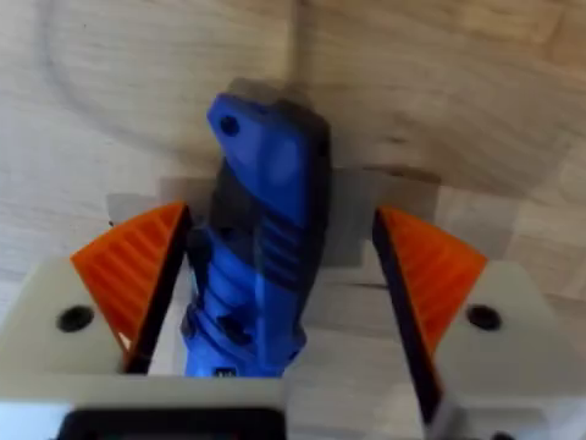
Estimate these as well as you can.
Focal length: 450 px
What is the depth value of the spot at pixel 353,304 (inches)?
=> 9.0 inches
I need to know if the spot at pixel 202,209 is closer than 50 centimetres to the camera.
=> yes
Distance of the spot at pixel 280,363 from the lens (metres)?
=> 0.209 metres
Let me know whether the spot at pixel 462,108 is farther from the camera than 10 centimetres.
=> yes
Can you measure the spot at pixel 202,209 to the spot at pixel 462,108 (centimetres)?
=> 11.6 centimetres
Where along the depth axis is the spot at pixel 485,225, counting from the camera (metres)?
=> 0.210 metres
